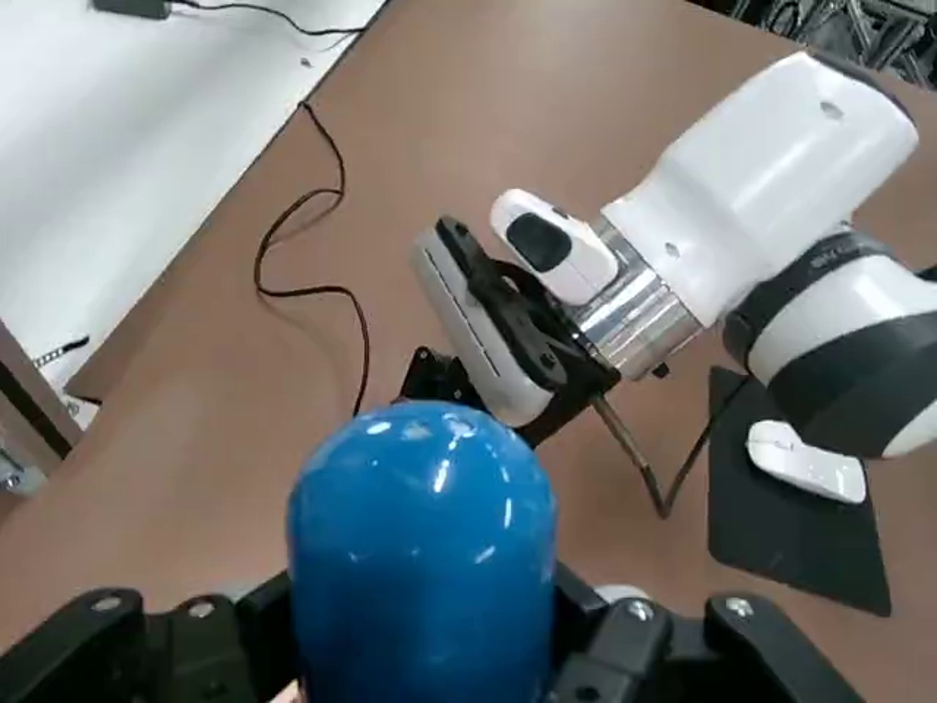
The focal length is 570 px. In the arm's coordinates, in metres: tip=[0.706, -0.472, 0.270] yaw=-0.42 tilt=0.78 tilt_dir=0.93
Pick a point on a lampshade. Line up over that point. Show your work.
Lampshade: pixel (422, 549)
Spot straight below the gripper: (441, 543)
Error right in the picture ≈ -0.010 m
Error up in the picture ≈ -0.019 m
Picture right, in the arm's axes = (cos(yaw), sin(yaw)) = (cos(-0.42), sin(-0.42)) = (0.913, -0.408)
Picture up, in the arm's axes = (-sin(yaw), cos(yaw)) = (0.408, 0.913)
Move = error right * picture right + error up * picture up = -0.010 * (0.913, -0.408) + (-0.019) * (0.408, 0.913) = (-0.017, -0.013) m
Goal = tip + move = (0.706, -0.472) + (-0.017, -0.013) = (0.689, -0.485) m
Length of the move = sqrt((-0.017)^2 + (-0.013)^2) = 0.021 m
Lined up before moving (within 0.02 m)? 0.021 >= 0.02, so no
